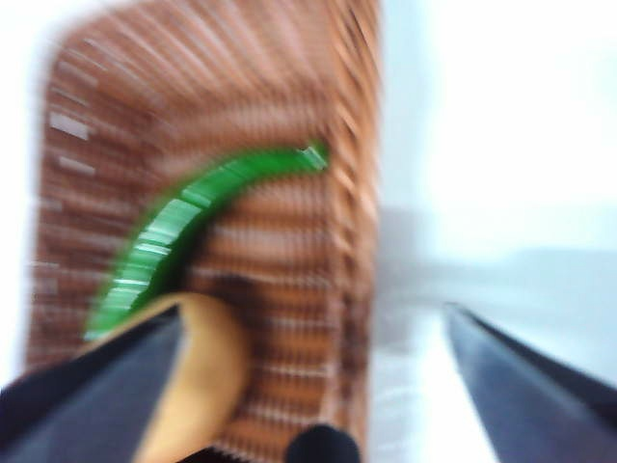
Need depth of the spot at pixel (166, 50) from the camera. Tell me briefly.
The depth of the spot at pixel (166, 50) is 23.3 cm.
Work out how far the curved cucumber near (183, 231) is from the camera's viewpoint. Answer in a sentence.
In this image, the depth of the curved cucumber near (183, 231) is roughly 22.5 cm.
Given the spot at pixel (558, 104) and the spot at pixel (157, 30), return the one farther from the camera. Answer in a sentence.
Between the spot at pixel (558, 104) and the spot at pixel (157, 30), the greater distance from the camera belongs to the spot at pixel (157, 30).
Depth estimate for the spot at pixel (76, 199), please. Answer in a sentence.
From the look of it, the spot at pixel (76, 199) is 24.8 cm from the camera.
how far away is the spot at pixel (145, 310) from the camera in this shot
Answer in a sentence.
From the viewpoint of this photo, the spot at pixel (145, 310) is 21.9 cm away.
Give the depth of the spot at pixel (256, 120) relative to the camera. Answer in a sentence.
The spot at pixel (256, 120) has a depth from the camera of 24.0 cm.
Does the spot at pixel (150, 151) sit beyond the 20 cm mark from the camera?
yes
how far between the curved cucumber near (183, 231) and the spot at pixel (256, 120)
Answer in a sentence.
The curved cucumber near (183, 231) and the spot at pixel (256, 120) sit about 7.3 cm from each other.
